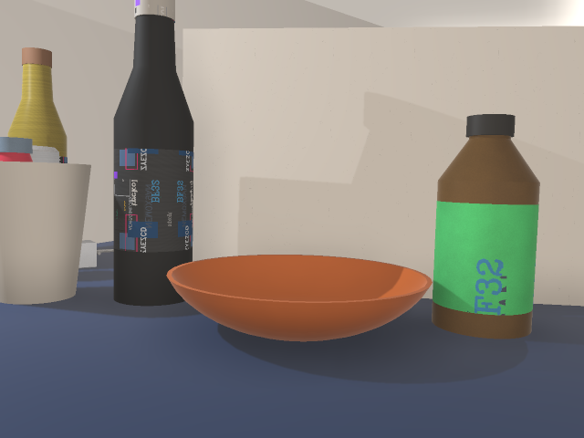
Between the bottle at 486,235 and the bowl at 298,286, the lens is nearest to the bottle.
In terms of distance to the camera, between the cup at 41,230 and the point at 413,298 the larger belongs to the cup at 41,230.
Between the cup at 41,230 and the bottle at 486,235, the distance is 30.4 centimeters.
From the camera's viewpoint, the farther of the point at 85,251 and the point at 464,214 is the point at 85,251.
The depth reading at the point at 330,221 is 44.1 centimeters.
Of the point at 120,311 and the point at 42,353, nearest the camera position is the point at 42,353.
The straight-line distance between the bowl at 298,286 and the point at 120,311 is 13.3 centimeters.
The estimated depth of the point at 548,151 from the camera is 41.7 centimeters.
